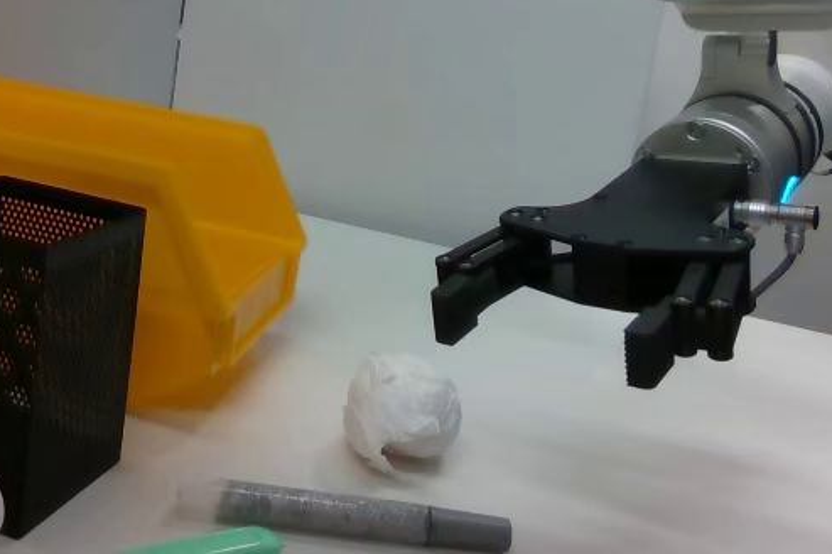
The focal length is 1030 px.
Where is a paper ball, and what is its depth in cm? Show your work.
Position in the image: (400, 412)
Edges: (343, 415), (461, 415)
Apparent size = 461 − 343 = 118 px
True size ≈ 5.3 cm
Depth = focal length × true size ÷ apparent size = 1030 × 5.3 ÷ 118 = 46.3 cm
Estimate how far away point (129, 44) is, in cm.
85.2
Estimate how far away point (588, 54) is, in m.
0.83
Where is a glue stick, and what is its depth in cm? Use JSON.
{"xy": [343, 512], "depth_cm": 39.8}
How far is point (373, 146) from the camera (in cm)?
89.8
